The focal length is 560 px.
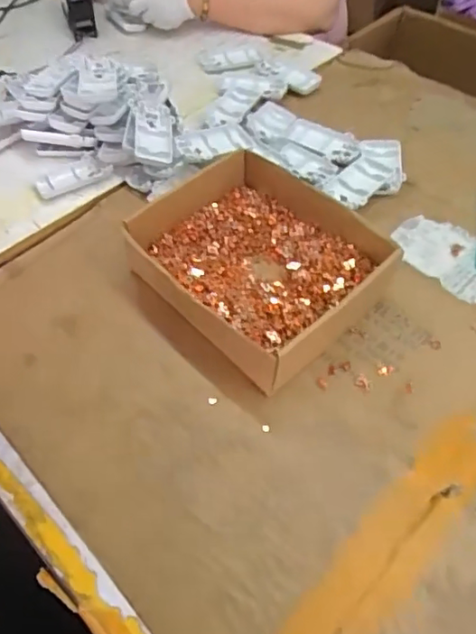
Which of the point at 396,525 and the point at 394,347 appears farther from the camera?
the point at 394,347

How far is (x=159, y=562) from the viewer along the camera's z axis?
1.445 feet

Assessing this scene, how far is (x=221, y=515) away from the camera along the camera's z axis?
0.46 metres

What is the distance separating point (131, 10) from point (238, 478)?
703 millimetres

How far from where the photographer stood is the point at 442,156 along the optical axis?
2.383ft

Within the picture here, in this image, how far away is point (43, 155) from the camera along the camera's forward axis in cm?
66.4

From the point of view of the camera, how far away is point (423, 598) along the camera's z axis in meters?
0.44

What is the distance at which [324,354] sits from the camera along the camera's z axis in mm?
548

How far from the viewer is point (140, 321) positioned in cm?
56.8

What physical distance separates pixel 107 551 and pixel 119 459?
0.229 feet

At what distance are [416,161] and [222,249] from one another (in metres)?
0.29

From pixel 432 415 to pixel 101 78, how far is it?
0.50 m

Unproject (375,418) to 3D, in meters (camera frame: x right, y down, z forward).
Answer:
(0.112, 0.083, 0.511)

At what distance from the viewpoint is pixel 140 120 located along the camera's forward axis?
63.7 cm

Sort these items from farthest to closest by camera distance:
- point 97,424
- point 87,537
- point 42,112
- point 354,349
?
1. point 42,112
2. point 354,349
3. point 97,424
4. point 87,537

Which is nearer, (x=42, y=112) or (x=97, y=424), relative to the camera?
(x=97, y=424)

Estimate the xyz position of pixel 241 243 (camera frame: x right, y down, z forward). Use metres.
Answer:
(0.001, -0.081, 0.606)

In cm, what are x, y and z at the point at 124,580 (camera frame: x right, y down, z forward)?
(-8.7, 19.4, 43.5)

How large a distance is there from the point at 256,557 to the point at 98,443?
15.5cm

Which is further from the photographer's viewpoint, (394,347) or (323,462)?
(394,347)

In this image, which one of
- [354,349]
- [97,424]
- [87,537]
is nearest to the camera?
[87,537]

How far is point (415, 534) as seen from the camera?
0.46m

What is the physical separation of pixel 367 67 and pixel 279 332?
506 mm
